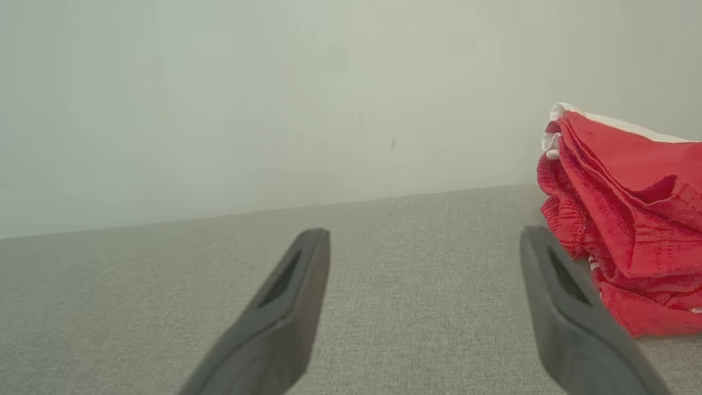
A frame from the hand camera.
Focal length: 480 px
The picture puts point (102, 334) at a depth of 32.7 centimeters.
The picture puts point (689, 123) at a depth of 48.3 centimeters.
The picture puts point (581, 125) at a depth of 28.8 centimeters.
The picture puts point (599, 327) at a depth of 7.4 centimeters.
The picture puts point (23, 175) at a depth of 70.4 centimeters.
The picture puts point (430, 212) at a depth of 39.1 centimeters.
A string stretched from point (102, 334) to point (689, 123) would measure 57.5 centimeters.
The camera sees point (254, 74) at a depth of 57.1 centimeters.
